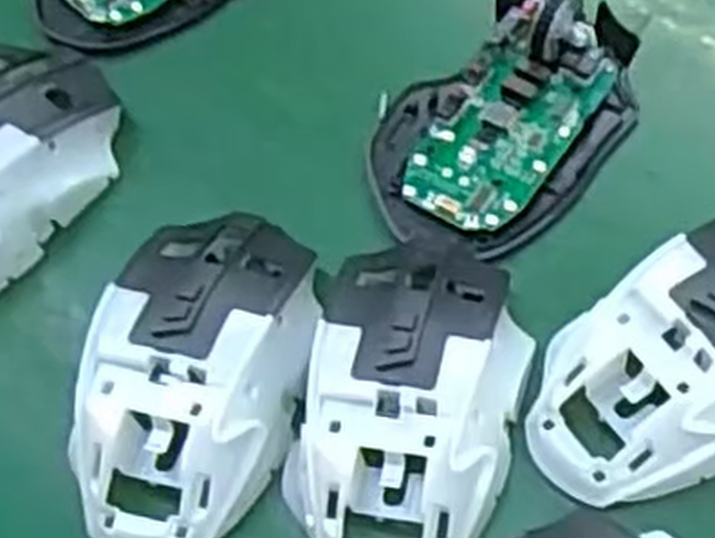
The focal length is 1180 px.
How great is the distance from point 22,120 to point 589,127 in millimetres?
196

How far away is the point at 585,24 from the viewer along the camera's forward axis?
1.409 ft

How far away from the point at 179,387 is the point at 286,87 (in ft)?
0.459

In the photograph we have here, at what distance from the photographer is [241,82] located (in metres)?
0.455

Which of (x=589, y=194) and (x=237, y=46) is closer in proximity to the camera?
(x=589, y=194)

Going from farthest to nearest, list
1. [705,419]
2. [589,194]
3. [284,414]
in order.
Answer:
[589,194] → [284,414] → [705,419]

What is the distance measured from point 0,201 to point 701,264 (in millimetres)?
234

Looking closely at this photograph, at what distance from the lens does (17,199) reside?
42.1cm

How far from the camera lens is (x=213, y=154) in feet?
1.443

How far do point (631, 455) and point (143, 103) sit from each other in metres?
0.225

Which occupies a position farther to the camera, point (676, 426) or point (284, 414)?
point (284, 414)

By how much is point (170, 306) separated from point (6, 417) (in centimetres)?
8.5

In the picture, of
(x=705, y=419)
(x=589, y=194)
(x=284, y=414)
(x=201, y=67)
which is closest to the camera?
(x=705, y=419)

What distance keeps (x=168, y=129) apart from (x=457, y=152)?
10.8 cm

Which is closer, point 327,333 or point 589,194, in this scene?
point 327,333

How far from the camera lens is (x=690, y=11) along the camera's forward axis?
0.444 m

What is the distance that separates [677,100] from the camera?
43.0cm

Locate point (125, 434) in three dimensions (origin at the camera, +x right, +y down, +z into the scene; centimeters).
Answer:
(-6.9, 5.0, 36.5)

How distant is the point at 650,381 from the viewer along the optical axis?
34.5 cm

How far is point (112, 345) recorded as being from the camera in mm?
371

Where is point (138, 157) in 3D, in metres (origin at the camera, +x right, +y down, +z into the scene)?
(-0.078, -0.040, 0.446)

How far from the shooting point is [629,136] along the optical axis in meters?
0.425

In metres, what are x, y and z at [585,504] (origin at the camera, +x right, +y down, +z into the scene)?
(0.070, 0.072, 0.352)
